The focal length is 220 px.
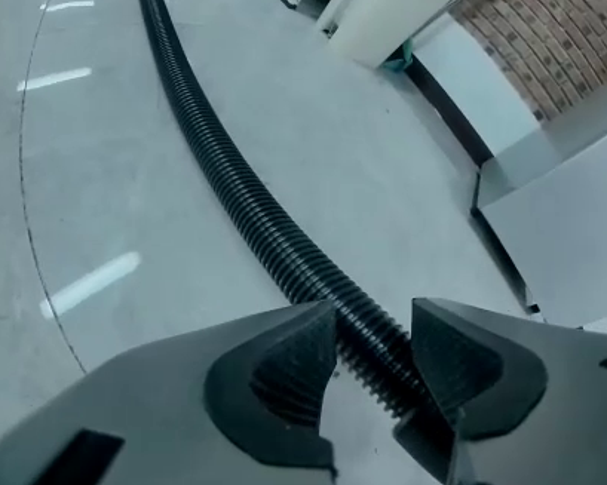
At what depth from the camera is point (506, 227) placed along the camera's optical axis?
384mm

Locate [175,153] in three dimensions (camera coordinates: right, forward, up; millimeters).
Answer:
(-130, 209, 80)

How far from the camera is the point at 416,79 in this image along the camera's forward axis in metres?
0.753

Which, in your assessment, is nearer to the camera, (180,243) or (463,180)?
(180,243)

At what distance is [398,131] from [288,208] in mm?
401

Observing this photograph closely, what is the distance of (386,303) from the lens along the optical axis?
0.870 feet

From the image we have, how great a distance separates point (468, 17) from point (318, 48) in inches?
31.40

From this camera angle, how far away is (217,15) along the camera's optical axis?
299 mm

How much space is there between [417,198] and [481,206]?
20.5 centimetres

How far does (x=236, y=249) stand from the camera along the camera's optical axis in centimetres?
21.1

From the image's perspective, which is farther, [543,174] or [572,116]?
[572,116]

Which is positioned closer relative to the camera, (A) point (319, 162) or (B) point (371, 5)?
(A) point (319, 162)

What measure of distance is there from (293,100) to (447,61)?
88.6cm

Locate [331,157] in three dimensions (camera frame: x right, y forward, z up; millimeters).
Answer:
(38, 312, 123)

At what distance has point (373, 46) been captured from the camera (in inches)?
18.59

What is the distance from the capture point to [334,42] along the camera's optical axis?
0.469 m

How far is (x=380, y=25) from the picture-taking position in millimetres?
403

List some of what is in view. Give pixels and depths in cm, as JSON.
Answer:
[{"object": "hose", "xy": [210, 156], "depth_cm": 18.7}]
